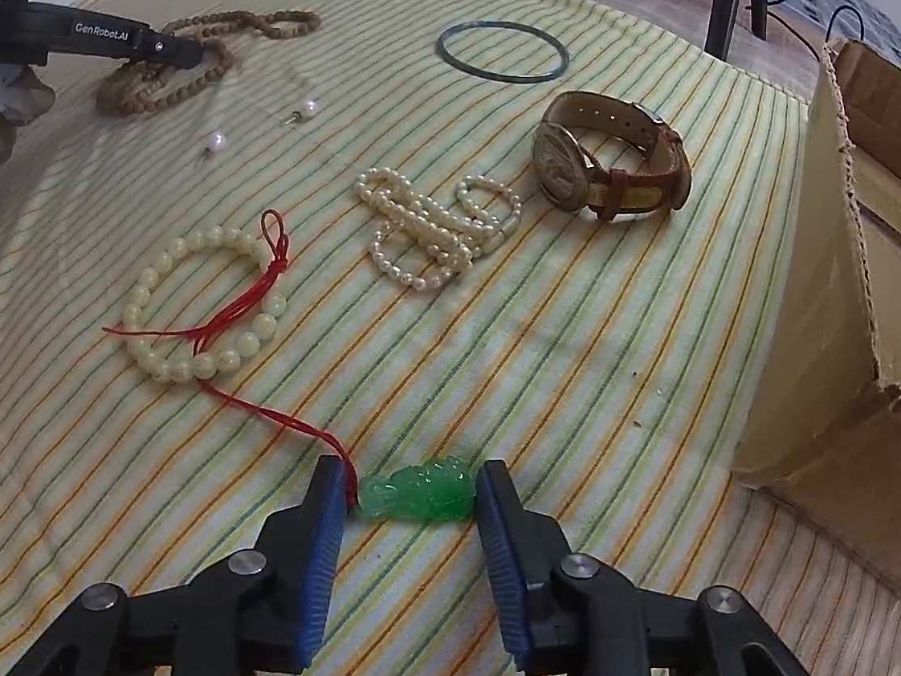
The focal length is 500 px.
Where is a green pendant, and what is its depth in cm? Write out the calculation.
Position in the image: (438, 488)
Edges: (414, 466), (418, 521)
Size in pixels = √((418 - 414)² + (521 - 466)²) = 55 px
True size ≈ 1.4 cm
Depth = focal length · true size / size in pixels = 500 · 1.4 / 55 = 12.7 cm
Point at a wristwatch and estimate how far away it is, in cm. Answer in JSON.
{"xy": [572, 177], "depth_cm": 15.3}
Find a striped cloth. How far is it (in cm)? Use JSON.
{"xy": [599, 358], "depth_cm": 13.3}
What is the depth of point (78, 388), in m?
0.139
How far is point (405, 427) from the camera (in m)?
0.127
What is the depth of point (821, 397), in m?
0.073
